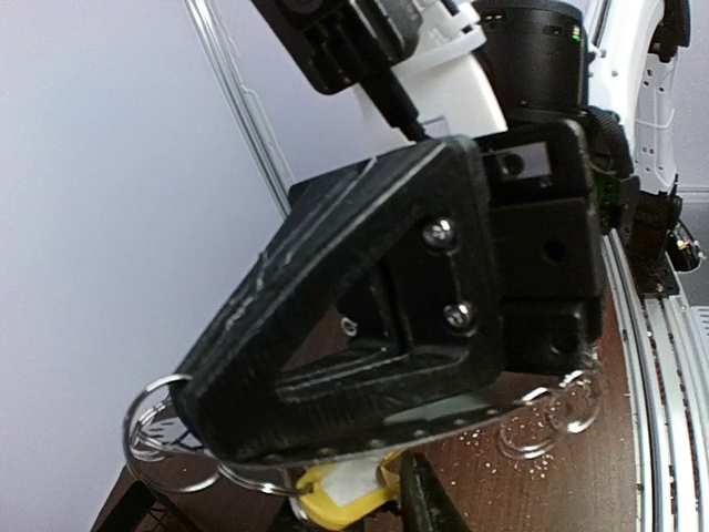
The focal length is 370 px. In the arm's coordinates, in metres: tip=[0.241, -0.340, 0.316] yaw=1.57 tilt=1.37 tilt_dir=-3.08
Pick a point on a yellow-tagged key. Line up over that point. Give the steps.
Yellow-tagged key: pixel (348, 490)
Spot straight below the gripper: (368, 467)
Gap right in the picture ≈ -0.002 m
Gap up in the picture ≈ -0.010 m
Picture right, in the arm's axes = (cos(yaw), sin(yaw)) = (cos(1.57), sin(1.57)) = (0.001, 1.000)
Picture up, in the arm's axes = (-sin(yaw), cos(yaw)) = (-1.000, 0.001)
Move = gap right * picture right + gap up * picture up = -0.002 * (0.001, 1.000) + (-0.010) * (-1.000, 0.001) = (0.010, -0.002) m
Goal = tip + move = (0.241, -0.340) + (0.010, -0.002) = (0.251, -0.342) m
Distance to move = sqrt(0.010^2 + (-0.002)^2) = 0.010 m
Lined up before the move (within 0.02 m)? 0.010 < 0.02, so yes
